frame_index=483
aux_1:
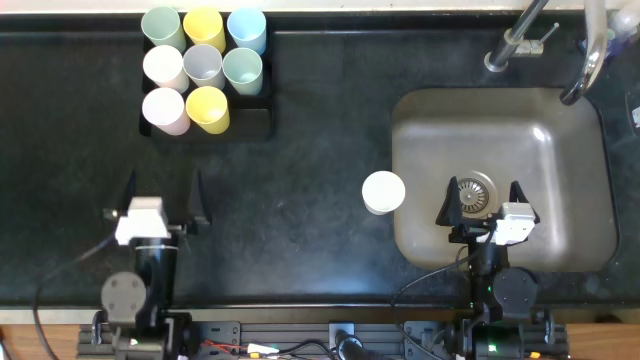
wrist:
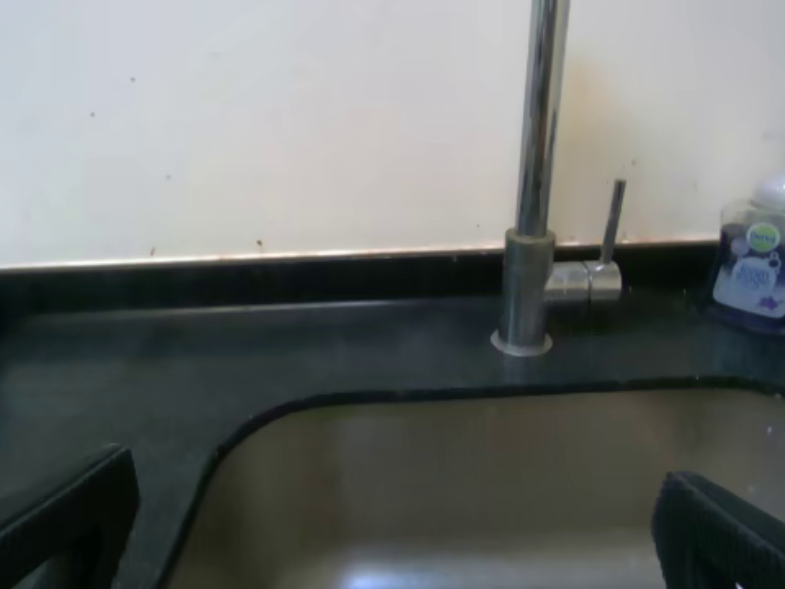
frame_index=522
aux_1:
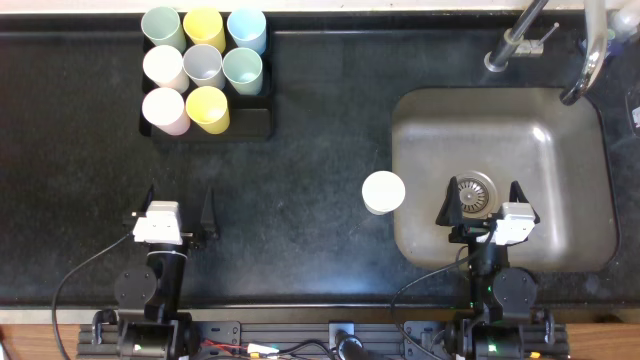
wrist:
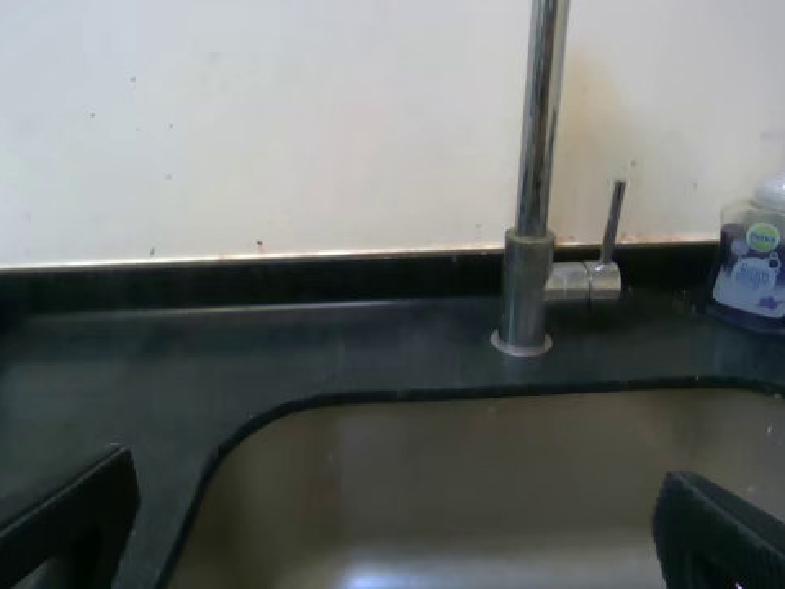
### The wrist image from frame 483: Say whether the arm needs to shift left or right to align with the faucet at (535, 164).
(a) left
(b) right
b

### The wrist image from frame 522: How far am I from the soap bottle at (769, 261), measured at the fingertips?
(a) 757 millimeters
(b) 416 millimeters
b

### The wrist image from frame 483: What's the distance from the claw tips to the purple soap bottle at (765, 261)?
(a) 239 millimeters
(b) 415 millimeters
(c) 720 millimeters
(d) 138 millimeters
b

